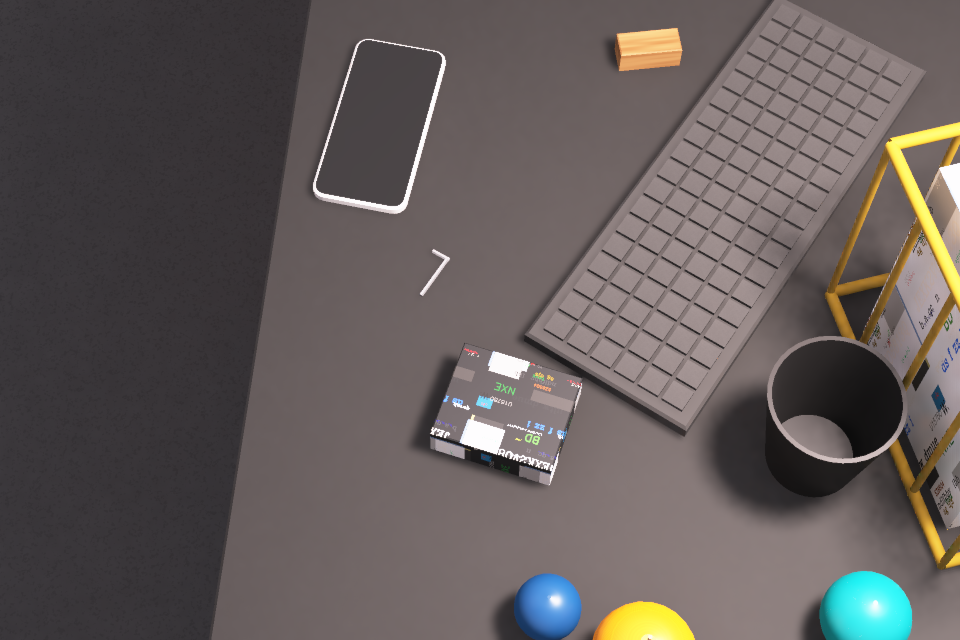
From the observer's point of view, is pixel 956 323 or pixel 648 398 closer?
pixel 956 323

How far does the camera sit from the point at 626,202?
1188 mm

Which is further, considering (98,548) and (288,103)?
(288,103)

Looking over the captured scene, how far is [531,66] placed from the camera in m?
1.26

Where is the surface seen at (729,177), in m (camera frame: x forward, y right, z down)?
(1.195, 0.181, -0.103)

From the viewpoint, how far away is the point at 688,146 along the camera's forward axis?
120.7 cm

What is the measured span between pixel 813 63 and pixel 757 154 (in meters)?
0.10

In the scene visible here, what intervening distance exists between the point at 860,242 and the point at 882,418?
0.18 m

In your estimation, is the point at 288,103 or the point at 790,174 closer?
the point at 790,174

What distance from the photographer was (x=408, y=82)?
4.076 feet

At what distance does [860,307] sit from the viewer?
1.17m

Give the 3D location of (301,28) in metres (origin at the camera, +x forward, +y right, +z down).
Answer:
(2.141, -0.232, -0.379)

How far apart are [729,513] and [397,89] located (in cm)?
40.6

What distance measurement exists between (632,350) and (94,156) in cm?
111.1

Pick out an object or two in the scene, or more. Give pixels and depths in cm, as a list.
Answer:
- block (648, 49): 124.3 cm
- ball (865, 609): 100.6 cm

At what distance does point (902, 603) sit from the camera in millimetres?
1014

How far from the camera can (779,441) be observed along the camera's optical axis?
40.88 inches

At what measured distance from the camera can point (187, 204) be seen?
2016 mm
